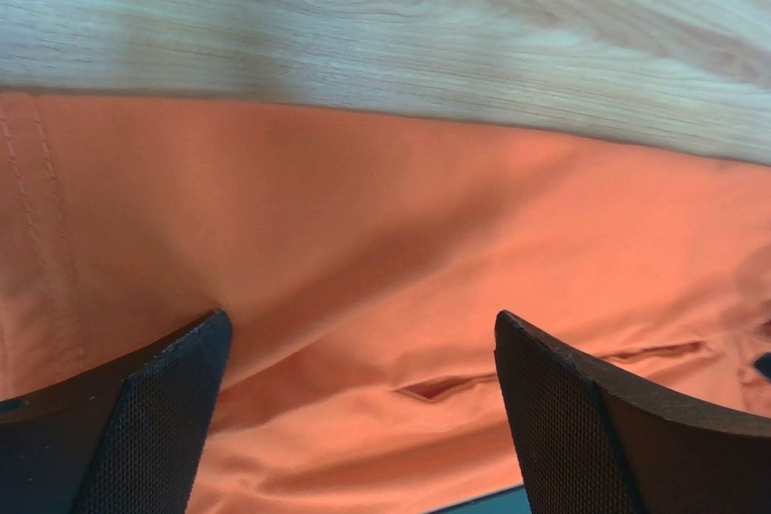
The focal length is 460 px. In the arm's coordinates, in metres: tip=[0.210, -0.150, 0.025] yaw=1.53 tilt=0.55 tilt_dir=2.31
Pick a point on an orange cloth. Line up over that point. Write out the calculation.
Orange cloth: at (363, 229)
Going straight down, the gripper lands at: (341, 295)
Gap right in the image ~ 0.009 m
Gap up in the image ~ 0.023 m
Image right, in the arm's axes = (cos(yaw), sin(yaw)) = (cos(1.53), sin(1.53)) = (0.041, 0.999)
Image up, in the arm's axes = (-sin(yaw), cos(yaw)) = (-0.999, 0.041)
Move = gap right * image right + gap up * image up = 0.009 * (0.041, 0.999) + 0.023 * (-0.999, 0.041) = (-0.023, 0.010) m
Target = tip + move = (0.210, -0.150) + (-0.023, 0.010) = (0.187, -0.140) m
Distance to move = sqrt((-0.023)**2 + 0.010**2) = 0.025 m
Lined up before moving (within 0.02 m)? 0.025 >= 0.02, so no
